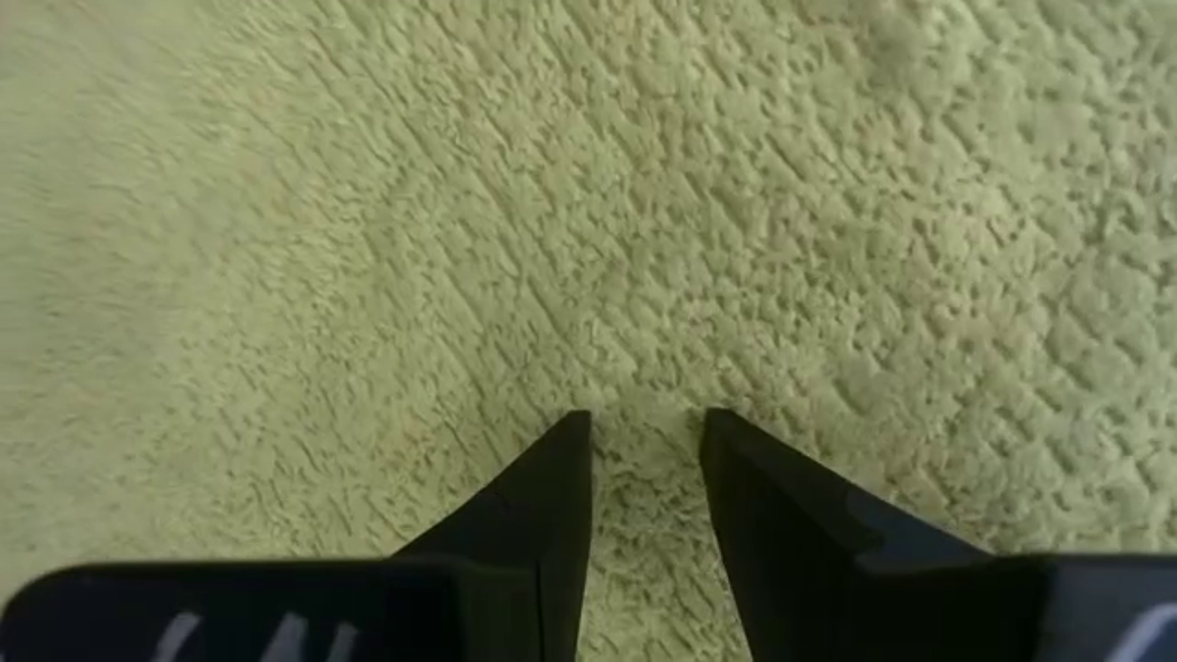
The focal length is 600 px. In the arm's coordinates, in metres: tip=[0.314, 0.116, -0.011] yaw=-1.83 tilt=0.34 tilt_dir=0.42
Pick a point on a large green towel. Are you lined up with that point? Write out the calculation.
Large green towel: at (589, 219)
Where the gripper would land: (649, 432)
Gap right in the image ≈ -0.010 m
Gap up in the image ≈ 0.039 m
Image right, in the arm's axes = (cos(yaw), sin(yaw)) = (cos(-1.83), sin(-1.83)) = (-0.256, -0.967)
Image up, in the arm's axes = (-sin(yaw), cos(yaw)) = (0.967, -0.256)
Move = gap right × image right + gap up × image up = -0.010 × (-0.256, -0.967) + 0.039 × (0.967, -0.256) = (0.040, 0.000) m
New position = tip + move = (0.314, 0.116) + (0.040, 0.000) = (0.354, 0.116) m
Length of the move = √(0.040² + 0.000²) = 0.040 m
Lined up (within 0.02 m)? 0.040 ≥ 0.02, so no
